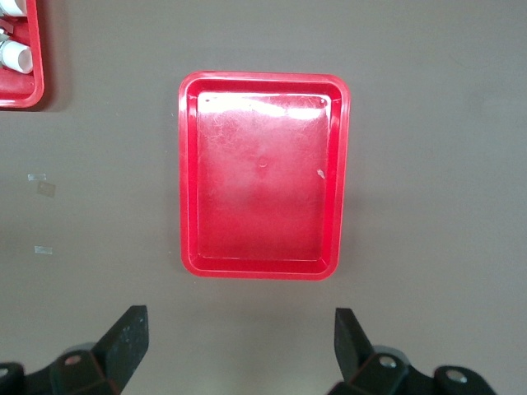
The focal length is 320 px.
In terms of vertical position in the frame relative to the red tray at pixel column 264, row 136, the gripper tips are further down.
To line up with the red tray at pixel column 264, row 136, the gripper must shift right.
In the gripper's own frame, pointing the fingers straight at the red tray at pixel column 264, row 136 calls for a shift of 1.3 cm right and 12.0 cm up.
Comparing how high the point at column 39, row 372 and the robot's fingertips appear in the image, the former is lower.
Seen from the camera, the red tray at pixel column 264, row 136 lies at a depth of 52.4 cm.
